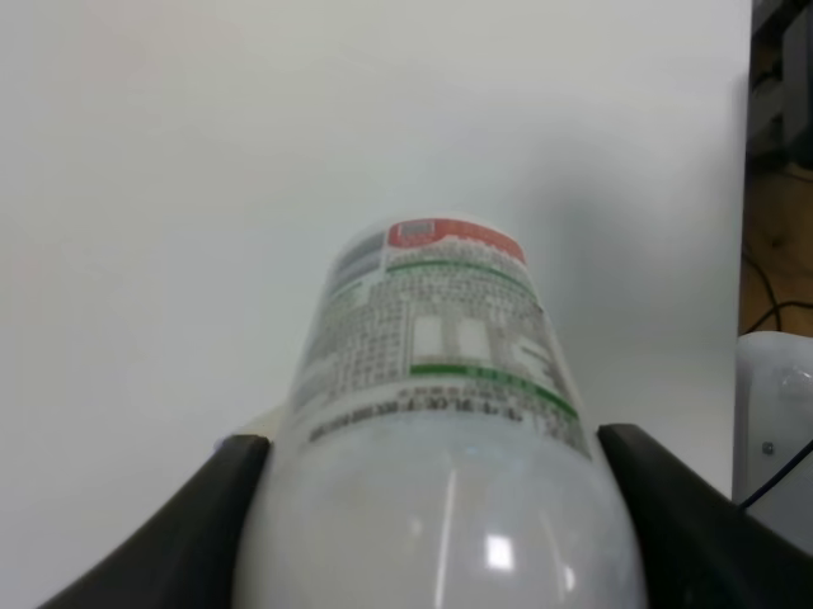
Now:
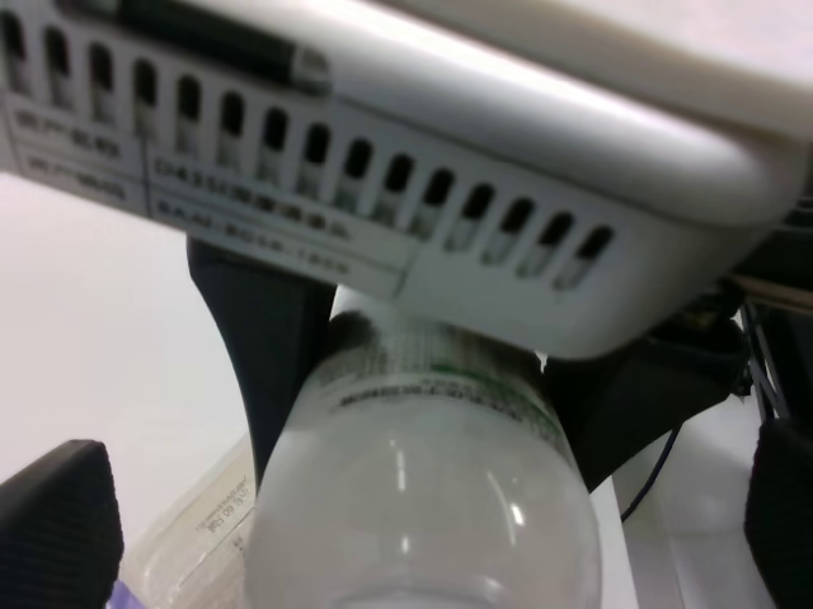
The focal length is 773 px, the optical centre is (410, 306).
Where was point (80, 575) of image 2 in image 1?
on the gripper
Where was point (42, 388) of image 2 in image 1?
[196, 250]
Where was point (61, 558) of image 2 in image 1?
on the gripper
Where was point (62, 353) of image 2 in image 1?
[221, 220]
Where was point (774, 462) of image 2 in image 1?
on the gripper
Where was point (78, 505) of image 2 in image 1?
on the gripper
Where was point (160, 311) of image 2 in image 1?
[321, 204]
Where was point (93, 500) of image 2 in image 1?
on the gripper
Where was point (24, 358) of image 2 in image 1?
[185, 216]
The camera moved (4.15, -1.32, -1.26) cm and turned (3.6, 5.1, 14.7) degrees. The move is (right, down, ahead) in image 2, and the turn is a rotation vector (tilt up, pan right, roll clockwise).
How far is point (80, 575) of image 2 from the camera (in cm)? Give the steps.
In image 1: it moves with the camera, so can't triangulate
Estimated depth ≈ 10.8 cm
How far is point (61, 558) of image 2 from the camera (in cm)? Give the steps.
In image 1: it moves with the camera, so can't triangulate
Estimated depth ≈ 10.3 cm
